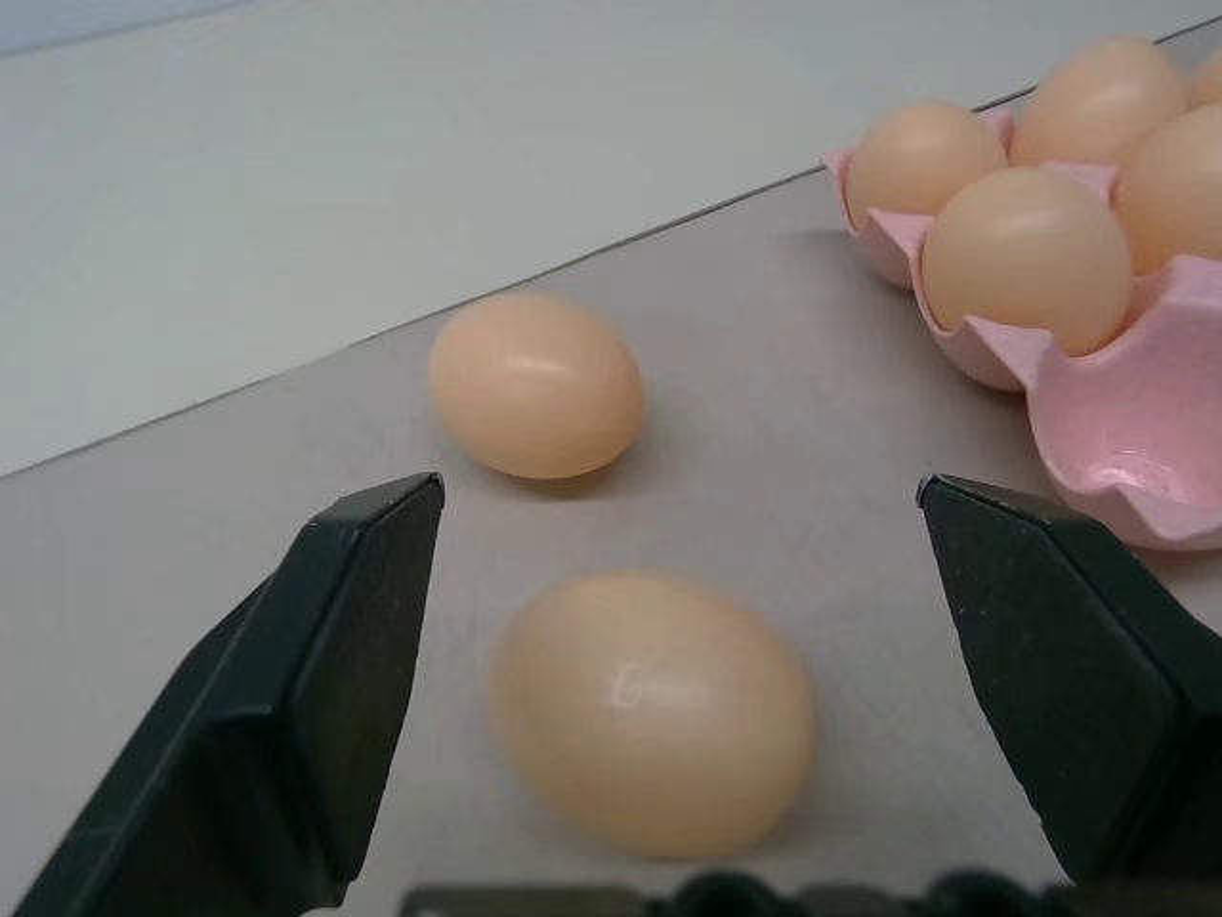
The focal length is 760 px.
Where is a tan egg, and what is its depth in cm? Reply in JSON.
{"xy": [537, 386], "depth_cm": 15.0}
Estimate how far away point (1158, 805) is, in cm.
6.1
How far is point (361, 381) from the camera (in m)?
0.199
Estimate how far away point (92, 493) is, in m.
0.179
